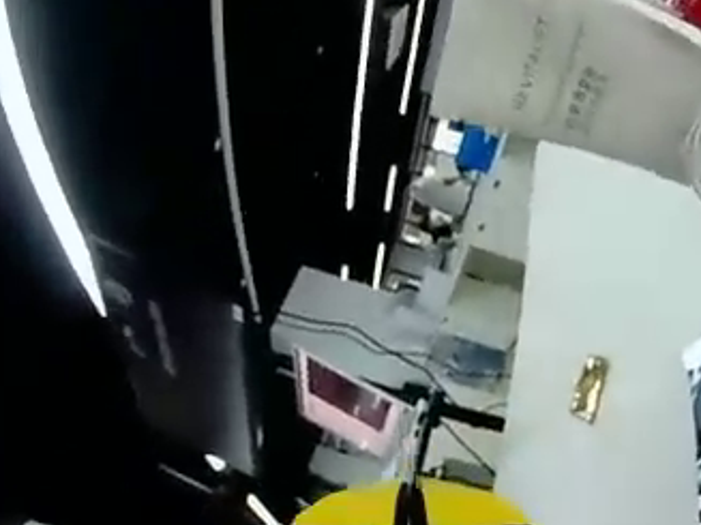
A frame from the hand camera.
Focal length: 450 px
Seen from the camera, the spot at (380,322) lies at a depth of 442cm.
The estimated depth of the spot at (571,245) from the camera is 58cm.
The spot at (594,251) has a depth from the camera of 47cm.
The distance from the camera to the spot at (616,309) is 36cm.
The distance from the camera to the spot at (528,148) is 258cm.
In this photo, of the spot at (414,249) and the spot at (627,262), the one closer to the camera is the spot at (627,262).
The direct distance between the spot at (571,245) and the spot at (627,262) works out to 22cm.
